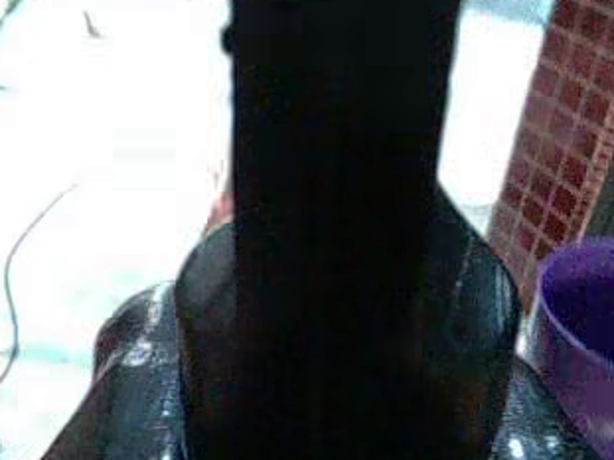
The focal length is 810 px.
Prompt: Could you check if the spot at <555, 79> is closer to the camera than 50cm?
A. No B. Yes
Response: A

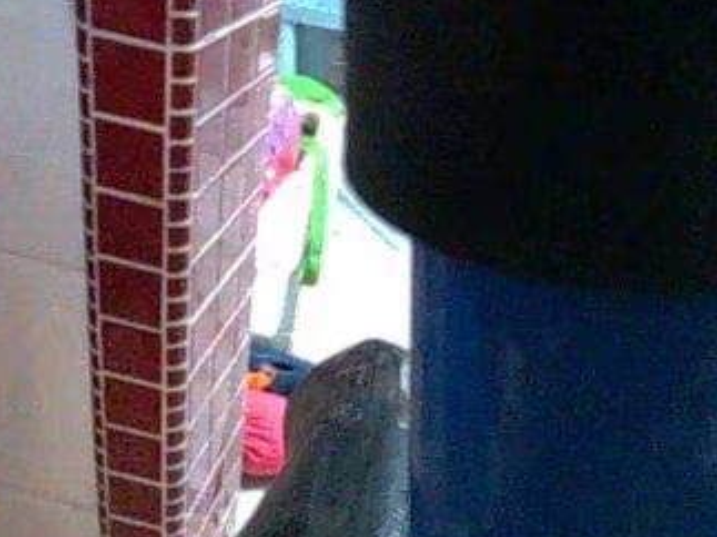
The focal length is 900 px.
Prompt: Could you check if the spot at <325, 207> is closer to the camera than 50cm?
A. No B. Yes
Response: A

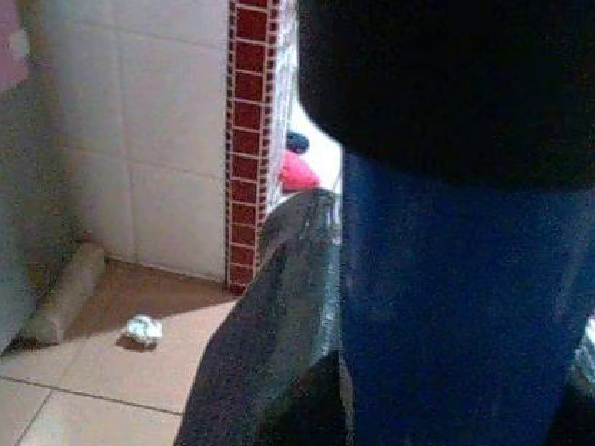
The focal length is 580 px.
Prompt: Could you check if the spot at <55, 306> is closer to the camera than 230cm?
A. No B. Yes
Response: B

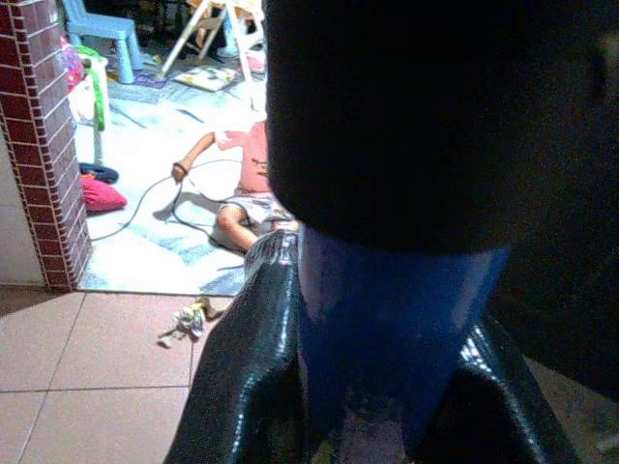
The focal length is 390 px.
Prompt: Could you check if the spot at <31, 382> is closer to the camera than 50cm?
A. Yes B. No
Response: B

